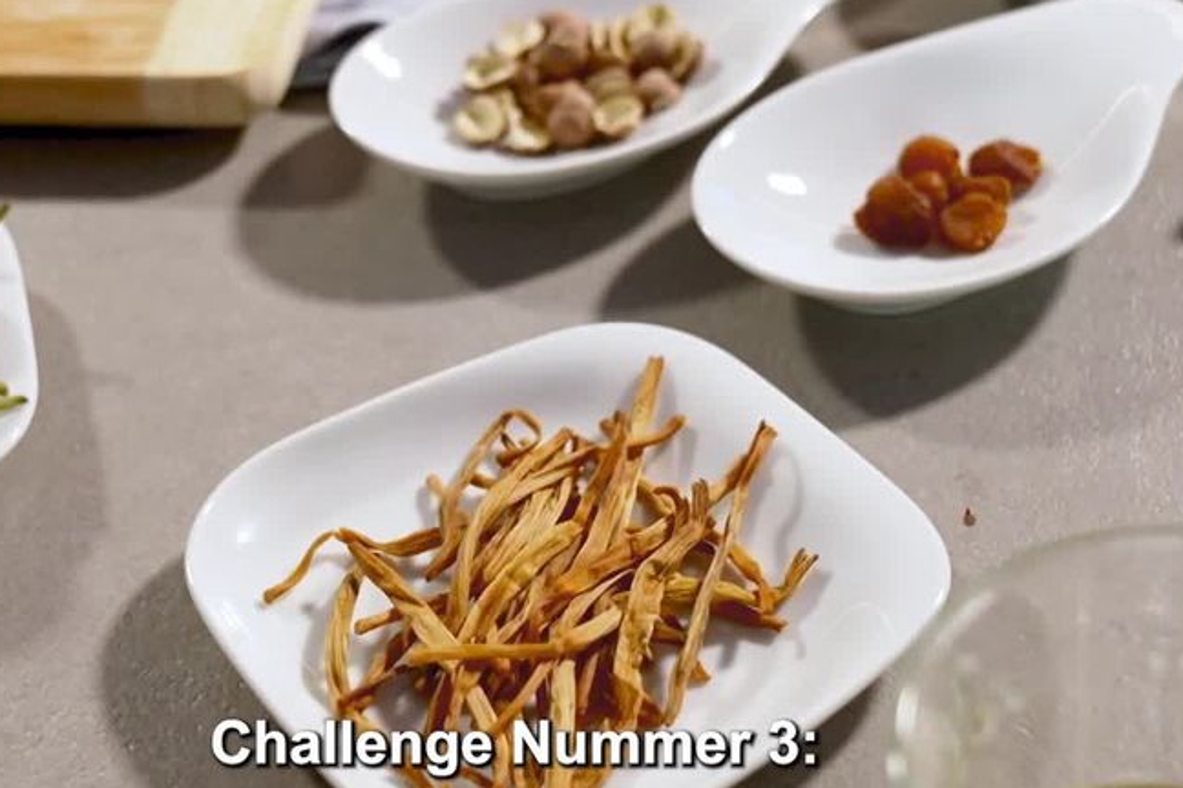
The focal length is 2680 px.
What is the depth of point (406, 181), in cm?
82.4
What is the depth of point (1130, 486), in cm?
69.3
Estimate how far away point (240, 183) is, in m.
0.828
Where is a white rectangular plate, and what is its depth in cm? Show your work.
Location: (581, 391)
Endpoints: (194, 529), (942, 555)
Size in pixels = √((942 − 194)² + (555 − 529)²) = 748 px
Actual size ≈ 18.7 cm
Distance from the camera = focal length × actual size / size in pixels = 2680 × 18.7 / 748 = 67.0 cm
